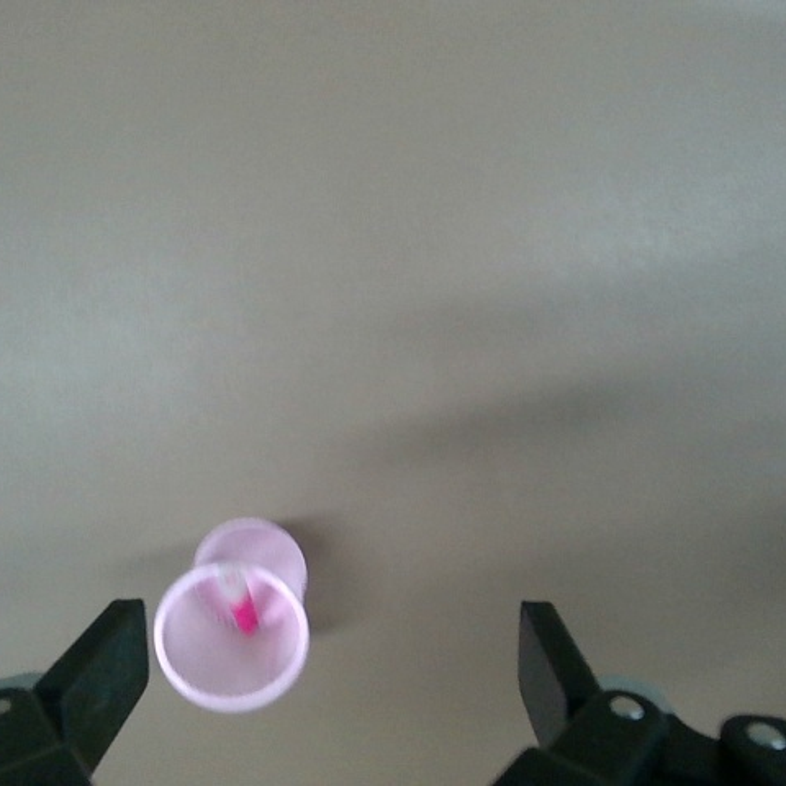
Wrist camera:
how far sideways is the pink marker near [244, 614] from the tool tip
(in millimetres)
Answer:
Left by 83 millimetres
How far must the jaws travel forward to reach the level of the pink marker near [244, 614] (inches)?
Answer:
11.0 inches
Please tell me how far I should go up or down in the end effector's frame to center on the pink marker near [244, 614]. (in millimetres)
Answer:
Down by 116 millimetres
